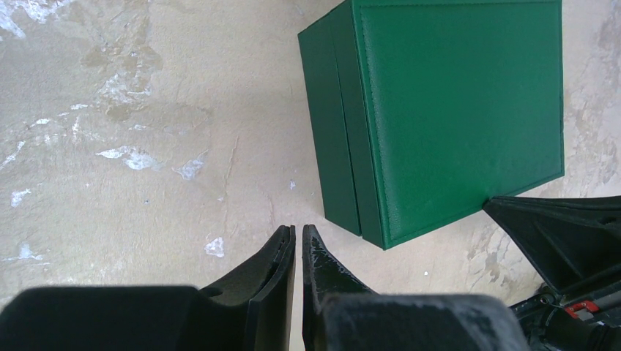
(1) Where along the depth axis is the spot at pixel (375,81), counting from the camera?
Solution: Roughly 20.6 centimetres from the viewpoint.
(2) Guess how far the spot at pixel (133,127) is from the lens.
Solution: Close to 22.5 centimetres.
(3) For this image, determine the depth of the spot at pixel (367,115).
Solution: Looks like 20.8 centimetres.
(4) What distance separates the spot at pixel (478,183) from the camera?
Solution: Maybe 25.8 centimetres.
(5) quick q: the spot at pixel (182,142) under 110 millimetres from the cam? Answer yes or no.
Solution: No
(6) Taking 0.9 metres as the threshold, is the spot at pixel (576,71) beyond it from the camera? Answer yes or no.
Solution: No
